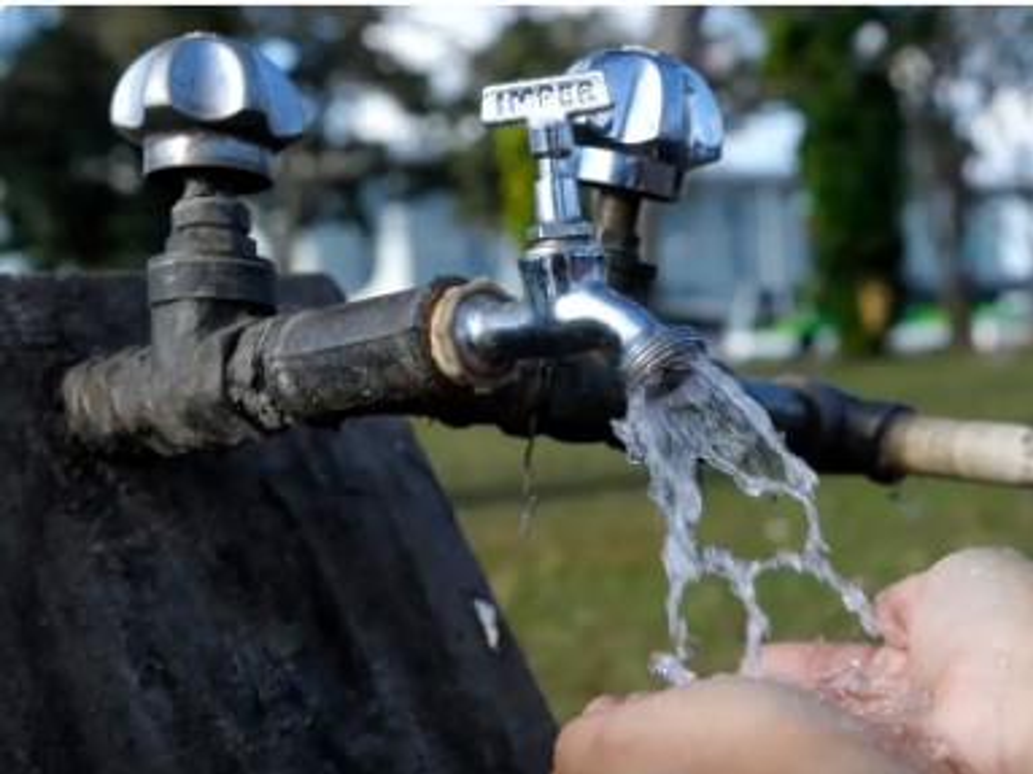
How long is the chrome tap cap at [209, 109], as best you can tell (centimeters)? Physically, the chrome tap cap at [209, 109] is about 6.3 centimeters in length.
the depth at the chrome faucet at [556, 260] (centimeters)? The z-distance from the camera to the chrome faucet at [556, 260] is 91.4 centimeters.
What's the distance from my viewpoint to the chrome tap cap at [209, 109] (centimeters)? The distance between the lens and the chrome tap cap at [209, 109] is 101.7 centimeters.
